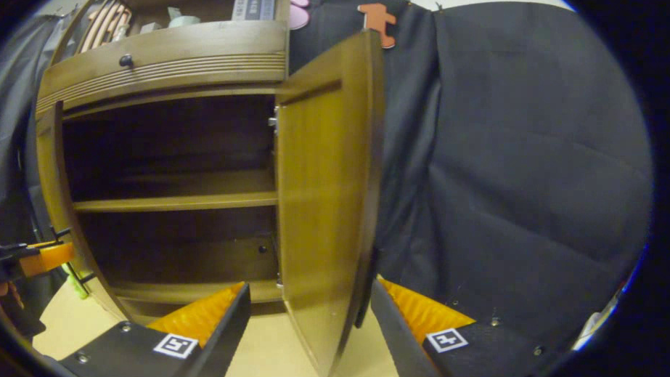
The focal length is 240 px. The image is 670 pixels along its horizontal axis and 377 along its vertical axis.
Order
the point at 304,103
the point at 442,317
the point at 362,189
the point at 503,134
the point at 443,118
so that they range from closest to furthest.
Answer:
the point at 442,317 < the point at 362,189 < the point at 304,103 < the point at 503,134 < the point at 443,118

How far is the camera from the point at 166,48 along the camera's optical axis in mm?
223

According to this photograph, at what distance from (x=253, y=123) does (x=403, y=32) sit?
0.810 metres

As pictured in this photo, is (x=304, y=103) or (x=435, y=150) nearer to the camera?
(x=304, y=103)

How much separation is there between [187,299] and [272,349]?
0.764ft

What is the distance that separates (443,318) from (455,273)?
0.856 m

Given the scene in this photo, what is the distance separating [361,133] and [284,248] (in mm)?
313

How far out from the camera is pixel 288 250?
0.357 meters

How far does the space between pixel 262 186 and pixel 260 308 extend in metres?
0.370

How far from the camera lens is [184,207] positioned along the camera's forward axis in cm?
34.0

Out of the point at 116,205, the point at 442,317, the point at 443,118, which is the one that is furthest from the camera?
the point at 443,118

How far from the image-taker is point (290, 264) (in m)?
0.352

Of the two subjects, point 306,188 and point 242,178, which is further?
point 242,178

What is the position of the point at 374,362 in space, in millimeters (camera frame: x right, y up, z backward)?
(95, -390, -341)

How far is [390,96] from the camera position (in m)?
0.811

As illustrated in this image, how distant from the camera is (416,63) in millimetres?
803

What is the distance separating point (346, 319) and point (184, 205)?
333 millimetres

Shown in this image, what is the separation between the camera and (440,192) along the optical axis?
867mm

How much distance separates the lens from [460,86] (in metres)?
0.742

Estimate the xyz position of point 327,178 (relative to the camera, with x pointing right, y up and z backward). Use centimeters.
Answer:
(-0.6, 0.9, -18.2)

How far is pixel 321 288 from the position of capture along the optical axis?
0.216m

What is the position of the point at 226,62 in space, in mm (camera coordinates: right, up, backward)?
(-154, 214, -270)

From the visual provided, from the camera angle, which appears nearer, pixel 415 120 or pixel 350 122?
pixel 350 122
